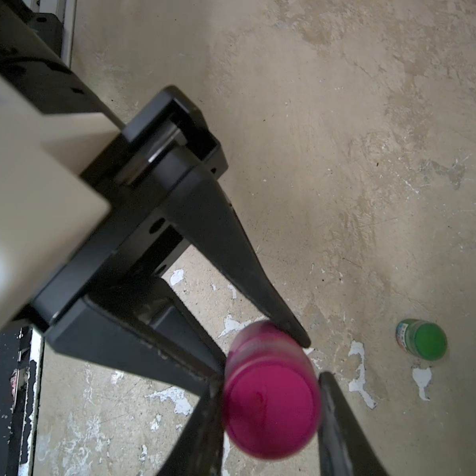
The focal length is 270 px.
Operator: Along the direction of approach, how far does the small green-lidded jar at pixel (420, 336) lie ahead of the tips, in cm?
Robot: 12.6
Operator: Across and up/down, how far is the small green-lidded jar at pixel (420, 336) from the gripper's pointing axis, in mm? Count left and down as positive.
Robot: (-144, 103)
